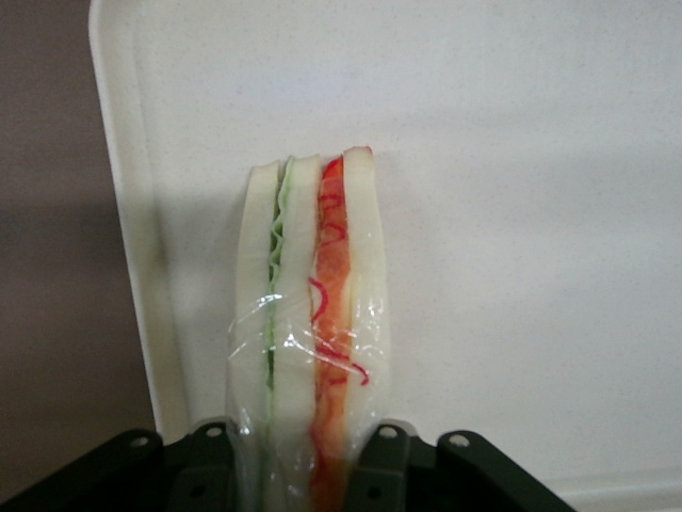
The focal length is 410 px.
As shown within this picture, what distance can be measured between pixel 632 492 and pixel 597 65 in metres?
0.220

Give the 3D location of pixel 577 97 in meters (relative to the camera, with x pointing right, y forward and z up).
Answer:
(0.097, 0.170, 0.068)

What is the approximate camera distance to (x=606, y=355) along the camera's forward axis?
0.662 ft

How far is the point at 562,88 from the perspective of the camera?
169 mm

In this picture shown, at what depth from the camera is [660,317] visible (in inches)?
7.84

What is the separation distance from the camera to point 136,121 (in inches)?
6.22

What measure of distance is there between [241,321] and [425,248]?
94 millimetres

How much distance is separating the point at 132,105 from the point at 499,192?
0.152 meters

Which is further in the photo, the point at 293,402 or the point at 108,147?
the point at 108,147

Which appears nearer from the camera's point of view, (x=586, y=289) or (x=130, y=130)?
(x=130, y=130)

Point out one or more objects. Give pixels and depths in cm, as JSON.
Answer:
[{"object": "sandwich", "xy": [309, 340], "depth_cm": 11.1}]

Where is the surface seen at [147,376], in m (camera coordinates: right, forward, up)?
(-0.090, 0.188, -0.052)

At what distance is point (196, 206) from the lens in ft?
0.551

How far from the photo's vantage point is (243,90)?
0.522 ft

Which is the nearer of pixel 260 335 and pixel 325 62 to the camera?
pixel 260 335

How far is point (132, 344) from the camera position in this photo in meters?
0.184

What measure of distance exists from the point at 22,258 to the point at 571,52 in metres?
0.240

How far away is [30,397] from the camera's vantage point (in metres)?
0.186
